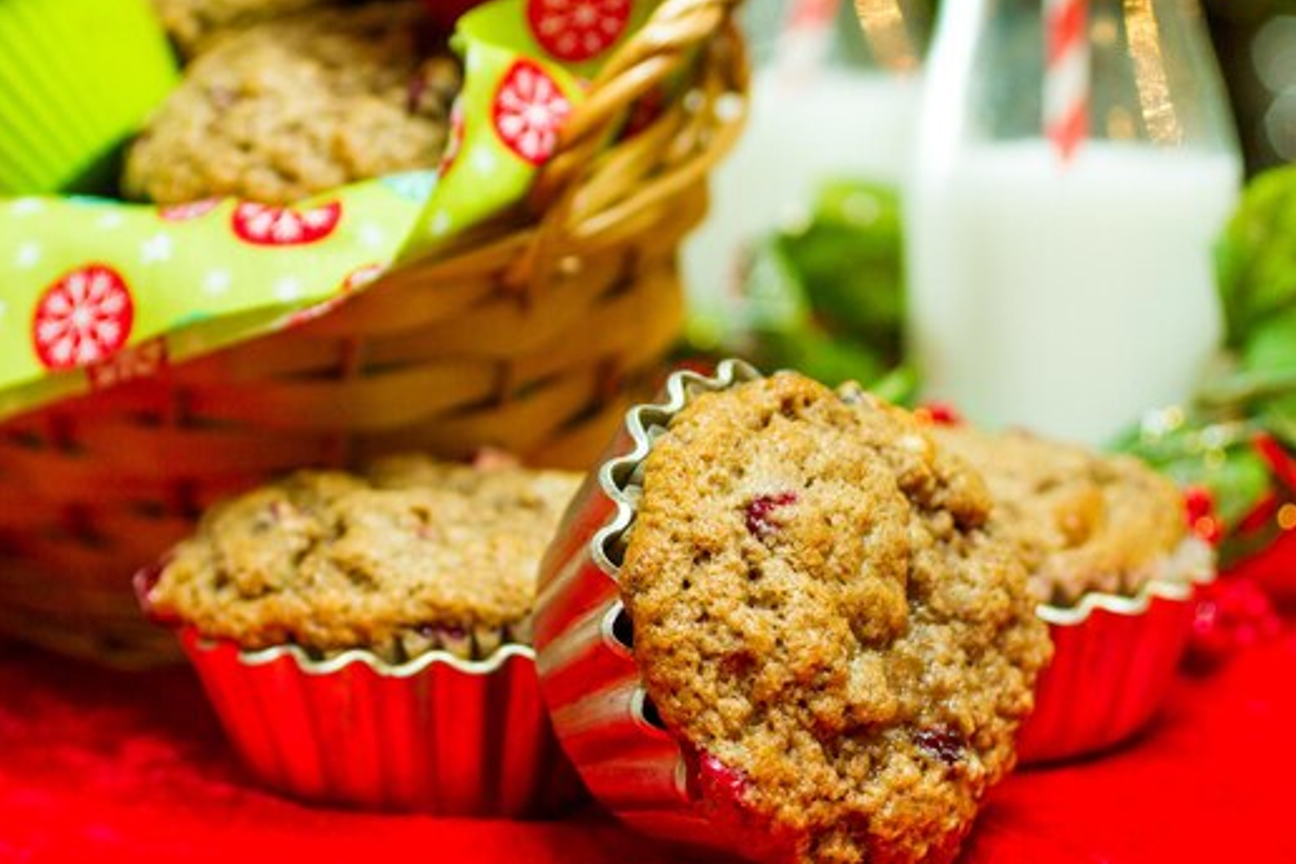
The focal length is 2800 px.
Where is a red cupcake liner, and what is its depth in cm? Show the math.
Position in the image: (390, 729)
Endpoints: (209, 694), (571, 769)
Span in the image = √((571 - 209)² + (769 - 694)²) = 370 px
Actual span ≈ 5.9 cm
Distance from the camera = focal length × actual span / span in the image = 2800 × 5.9 / 370 = 44.6 cm
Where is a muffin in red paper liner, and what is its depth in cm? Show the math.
Position in the image: (380, 634)
Endpoints: (184, 543), (581, 789)
Span in the image = √((581 - 184)² + (789 - 543)²) = 467 px
Actual span ≈ 7.5 cm
Distance from the camera = focal length × actual span / span in the image = 2800 × 7.5 / 467 = 45.0 cm
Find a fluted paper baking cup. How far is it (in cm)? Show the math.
Position in the image: (606, 641)
Endpoints: (626, 822), (631, 410)
Span in the image = √((631 - 626)² + (822 - 410)²) = 412 px
Actual span ≈ 6.0 cm
Distance from the camera = focal length × actual span / span in the image = 2800 × 6.0 / 412 = 40.8 cm
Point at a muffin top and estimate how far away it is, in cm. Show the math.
Position in the image: (370, 558)
Endpoints: (154, 588), (551, 533)
Span in the image = √((551 - 154)² + (588 - 533)²) = 401 px
Actual span ≈ 6.5 cm
Distance from the camera = focal length × actual span / span in the image = 2800 × 6.5 / 401 = 45.4 cm
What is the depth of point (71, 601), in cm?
52.0
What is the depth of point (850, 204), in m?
0.641
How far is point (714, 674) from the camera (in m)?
0.392
